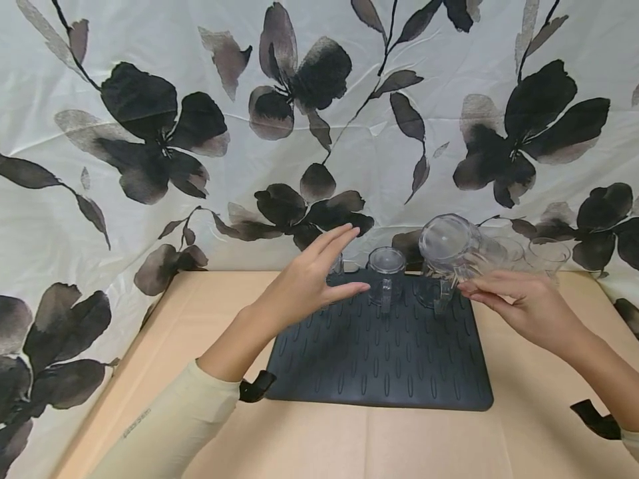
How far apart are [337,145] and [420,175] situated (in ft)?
0.519

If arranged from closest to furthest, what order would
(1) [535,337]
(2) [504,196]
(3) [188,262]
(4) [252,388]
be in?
(1) [535,337] → (4) [252,388] → (2) [504,196] → (3) [188,262]

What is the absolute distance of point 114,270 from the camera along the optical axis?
0.597 m

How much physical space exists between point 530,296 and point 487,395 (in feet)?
0.995

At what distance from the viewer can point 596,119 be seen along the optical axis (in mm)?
425

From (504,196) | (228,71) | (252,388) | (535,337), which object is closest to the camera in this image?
(535,337)

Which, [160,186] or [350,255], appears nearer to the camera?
[160,186]

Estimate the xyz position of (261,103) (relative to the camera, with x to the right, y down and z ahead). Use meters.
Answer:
(-0.081, -0.218, 0.467)

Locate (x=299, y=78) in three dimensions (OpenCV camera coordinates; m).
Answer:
(-0.025, -0.235, 0.417)

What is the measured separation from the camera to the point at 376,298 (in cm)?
67.3

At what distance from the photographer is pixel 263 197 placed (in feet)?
1.931

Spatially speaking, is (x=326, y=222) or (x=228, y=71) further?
(x=326, y=222)

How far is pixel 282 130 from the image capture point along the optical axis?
0.477 metres

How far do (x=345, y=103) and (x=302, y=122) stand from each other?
70 millimetres

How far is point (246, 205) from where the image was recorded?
23.92 inches

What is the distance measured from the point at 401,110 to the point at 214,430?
20.36 inches

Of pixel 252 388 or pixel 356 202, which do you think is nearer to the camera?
pixel 252 388

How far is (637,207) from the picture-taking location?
508 millimetres

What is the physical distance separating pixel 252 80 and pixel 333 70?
125 mm

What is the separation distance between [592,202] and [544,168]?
149 millimetres

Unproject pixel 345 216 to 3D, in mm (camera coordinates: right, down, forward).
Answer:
(55, -52, 639)

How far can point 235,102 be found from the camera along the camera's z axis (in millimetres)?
505

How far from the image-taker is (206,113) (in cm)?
53.8
